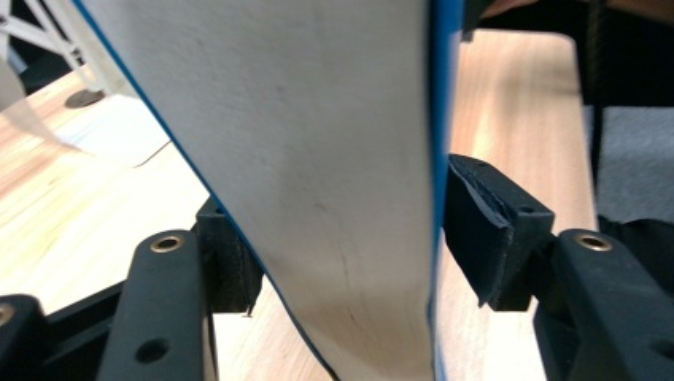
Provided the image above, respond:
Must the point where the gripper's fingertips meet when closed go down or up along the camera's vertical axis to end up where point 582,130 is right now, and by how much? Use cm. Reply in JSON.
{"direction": "up", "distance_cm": 5.1}

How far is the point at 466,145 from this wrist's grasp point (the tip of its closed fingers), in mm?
198

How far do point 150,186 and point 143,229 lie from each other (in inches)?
1.86

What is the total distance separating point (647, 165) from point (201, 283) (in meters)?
1.432

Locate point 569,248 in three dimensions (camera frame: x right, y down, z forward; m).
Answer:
(0.045, 0.011, 0.067)

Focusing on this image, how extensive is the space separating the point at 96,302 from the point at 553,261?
92 millimetres

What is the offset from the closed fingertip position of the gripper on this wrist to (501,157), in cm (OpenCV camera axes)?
(11.8, -2.8, 15.6)

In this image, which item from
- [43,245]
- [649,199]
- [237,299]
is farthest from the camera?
[649,199]

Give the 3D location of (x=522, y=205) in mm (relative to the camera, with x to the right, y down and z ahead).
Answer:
(40, 3, 75)

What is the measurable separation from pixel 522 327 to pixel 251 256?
0.528ft

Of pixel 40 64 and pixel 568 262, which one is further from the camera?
pixel 40 64

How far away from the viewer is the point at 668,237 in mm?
309

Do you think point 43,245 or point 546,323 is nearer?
point 546,323

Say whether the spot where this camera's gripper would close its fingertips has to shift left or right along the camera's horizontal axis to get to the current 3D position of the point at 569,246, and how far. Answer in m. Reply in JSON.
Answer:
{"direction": "right", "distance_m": 0.036}

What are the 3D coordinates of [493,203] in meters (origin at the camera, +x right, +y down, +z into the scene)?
(0.036, 0.003, 0.080)

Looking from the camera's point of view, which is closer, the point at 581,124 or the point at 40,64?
the point at 581,124

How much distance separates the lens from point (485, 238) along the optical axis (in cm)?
8.1

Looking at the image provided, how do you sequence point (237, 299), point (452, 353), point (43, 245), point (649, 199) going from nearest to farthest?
point (237, 299), point (452, 353), point (43, 245), point (649, 199)

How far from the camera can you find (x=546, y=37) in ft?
1.308

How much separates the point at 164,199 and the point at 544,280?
10.61 inches

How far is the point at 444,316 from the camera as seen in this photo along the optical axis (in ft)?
0.615

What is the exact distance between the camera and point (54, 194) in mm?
288

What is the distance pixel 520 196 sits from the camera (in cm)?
7.9

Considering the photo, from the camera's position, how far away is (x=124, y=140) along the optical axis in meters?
0.331

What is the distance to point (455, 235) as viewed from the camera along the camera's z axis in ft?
0.313

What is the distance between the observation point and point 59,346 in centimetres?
6.2

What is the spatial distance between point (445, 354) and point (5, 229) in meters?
0.327
